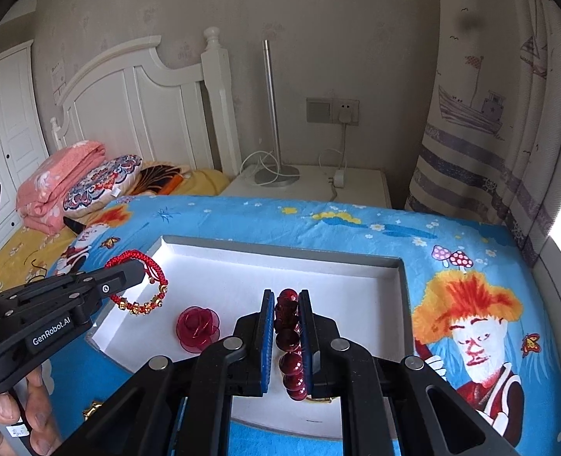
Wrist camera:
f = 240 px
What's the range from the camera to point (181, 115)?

Roughly 0.827 m.

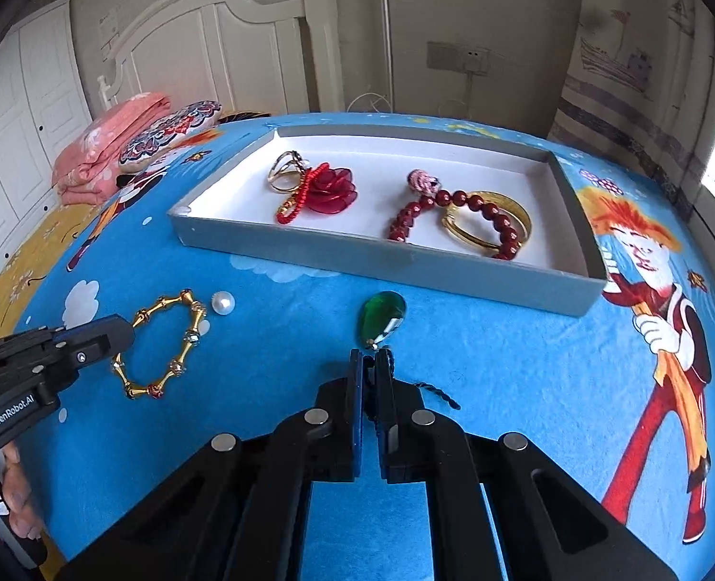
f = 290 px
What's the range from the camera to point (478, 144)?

Roughly 0.237 m.

